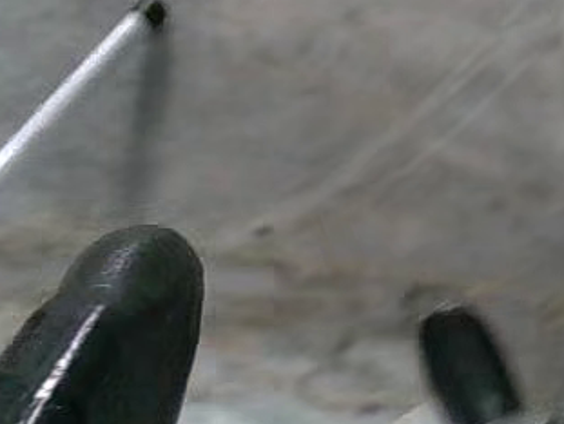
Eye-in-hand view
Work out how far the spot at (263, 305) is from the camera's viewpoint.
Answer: From where the picture was taken, the spot at (263, 305) is about 26.3 inches away.
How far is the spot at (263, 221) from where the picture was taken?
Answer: Looking through the camera, the spot at (263, 221) is about 26.6 inches away.
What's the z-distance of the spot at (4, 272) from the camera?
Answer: Looking through the camera, the spot at (4, 272) is about 28.5 inches away.
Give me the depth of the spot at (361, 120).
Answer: The depth of the spot at (361, 120) is 26.2 inches.
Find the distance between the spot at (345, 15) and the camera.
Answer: The spot at (345, 15) is at a depth of 26.6 inches.
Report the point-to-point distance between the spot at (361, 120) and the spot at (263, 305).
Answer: Between the spot at (361, 120) and the spot at (263, 305), the distance is 7.4 inches.
